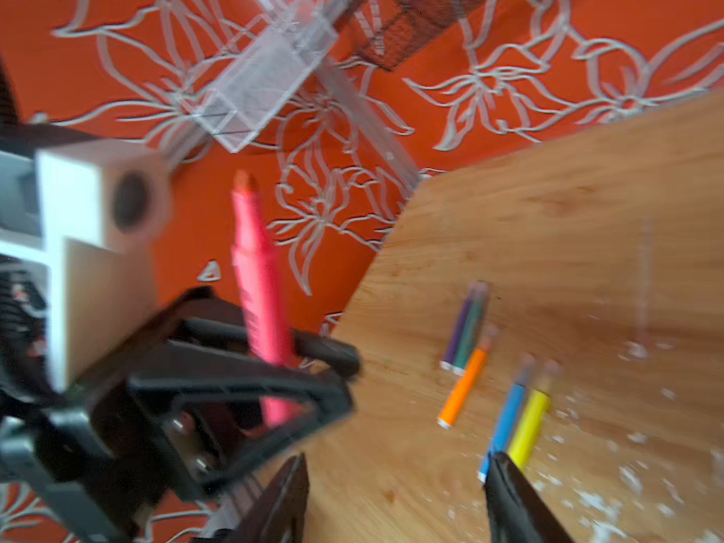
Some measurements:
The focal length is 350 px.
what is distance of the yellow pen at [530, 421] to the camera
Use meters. It's roughly 0.335 meters from the lens.
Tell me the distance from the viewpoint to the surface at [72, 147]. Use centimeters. That's 12.7 centimeters.
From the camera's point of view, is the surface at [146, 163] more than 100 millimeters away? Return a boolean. true
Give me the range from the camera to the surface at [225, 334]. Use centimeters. Estimated at 16.3 centimeters.
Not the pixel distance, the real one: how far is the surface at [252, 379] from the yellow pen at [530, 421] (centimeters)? About 30.7 centimeters, straight-line.
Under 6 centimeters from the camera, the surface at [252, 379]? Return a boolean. false
